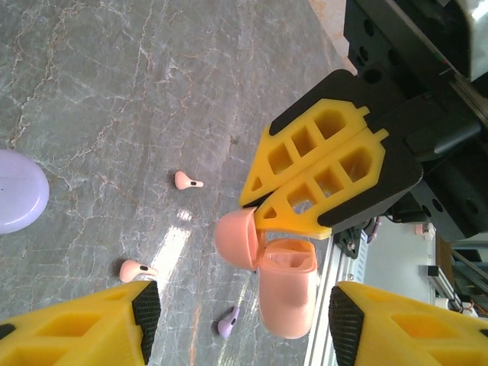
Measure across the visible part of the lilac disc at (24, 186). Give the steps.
Real size ≈ 4.2 cm
Edge pixels: (24, 156), (24, 226)
Size in the image = 226 - 156 = 70 px
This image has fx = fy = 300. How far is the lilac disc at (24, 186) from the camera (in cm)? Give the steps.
Distance = focal length * real size / size in the image = 300 * 4.2 / 70 = 18.0 cm
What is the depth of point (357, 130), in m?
0.107
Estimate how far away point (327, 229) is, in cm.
11.0
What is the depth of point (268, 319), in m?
0.104
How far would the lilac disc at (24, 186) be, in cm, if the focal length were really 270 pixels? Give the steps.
Distance = focal length * real size / size in the image = 270 * 4.2 / 70 = 16.2 cm
